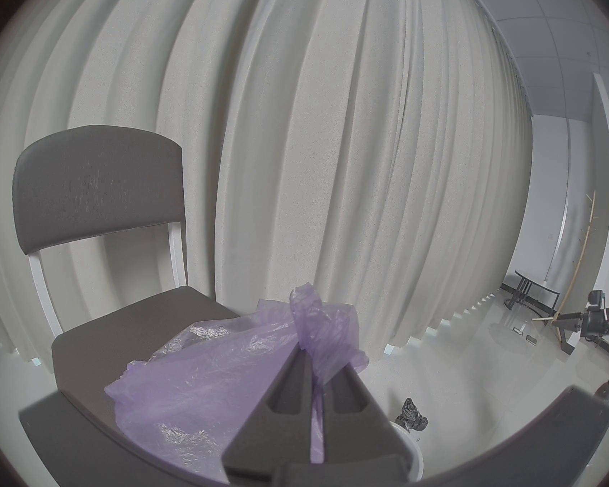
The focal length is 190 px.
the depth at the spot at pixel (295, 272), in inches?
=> I'd estimate 20.2in.
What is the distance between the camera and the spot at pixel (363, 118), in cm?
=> I'd estimate 41.6cm.
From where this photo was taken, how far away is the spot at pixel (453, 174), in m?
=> Approximately 0.617m.
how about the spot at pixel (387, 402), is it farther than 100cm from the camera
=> no
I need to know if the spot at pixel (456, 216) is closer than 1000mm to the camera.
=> yes
